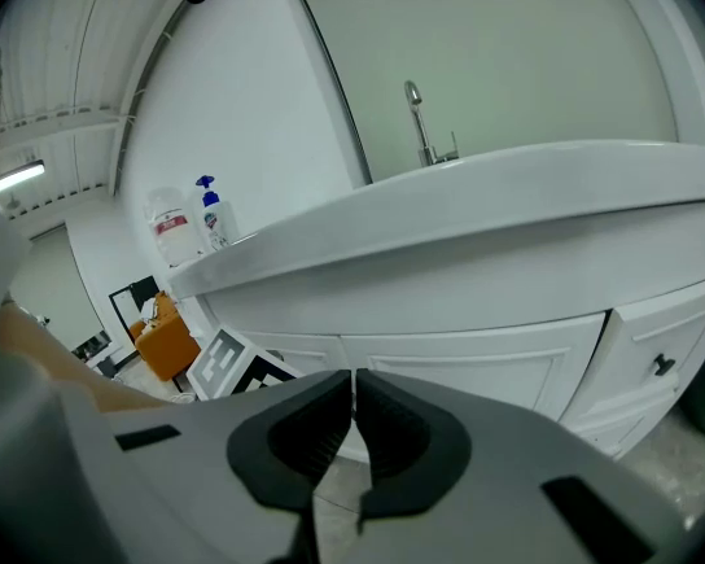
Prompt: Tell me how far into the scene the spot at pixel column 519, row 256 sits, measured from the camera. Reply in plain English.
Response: Around 119 millimeters.

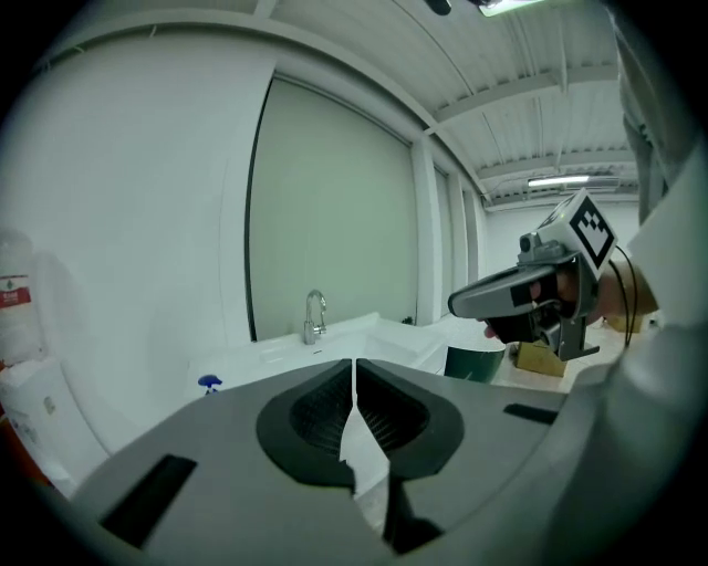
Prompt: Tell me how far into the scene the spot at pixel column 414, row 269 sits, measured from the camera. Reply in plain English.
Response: Around 1630 millimeters.

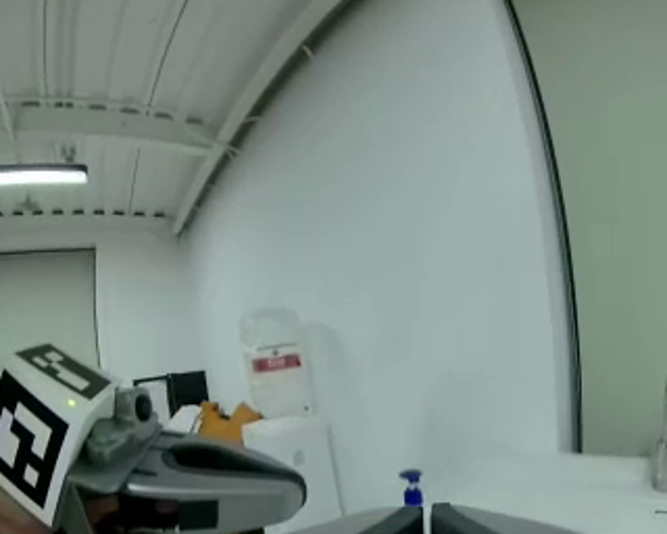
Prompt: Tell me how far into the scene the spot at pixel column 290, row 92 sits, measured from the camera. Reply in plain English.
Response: Around 1890 millimeters.

